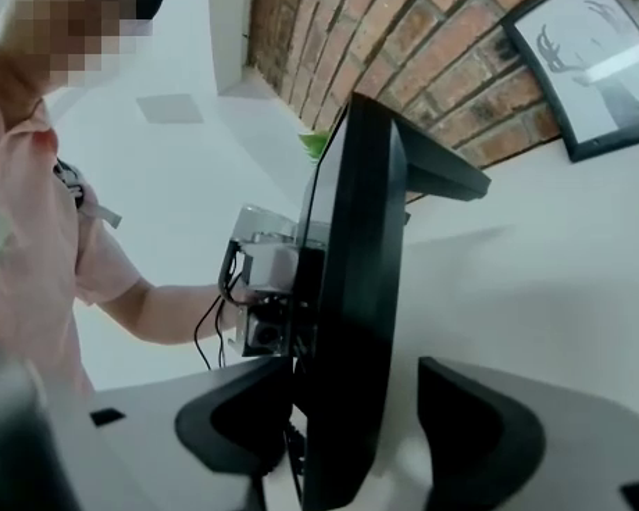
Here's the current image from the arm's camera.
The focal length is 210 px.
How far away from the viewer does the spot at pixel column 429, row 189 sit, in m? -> Roughly 0.105 m.
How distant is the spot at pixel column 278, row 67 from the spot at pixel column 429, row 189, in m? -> Roughly 0.671 m.
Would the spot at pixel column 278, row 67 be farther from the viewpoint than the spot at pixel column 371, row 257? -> Yes.
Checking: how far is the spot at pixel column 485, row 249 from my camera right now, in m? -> Roughly 0.254 m.
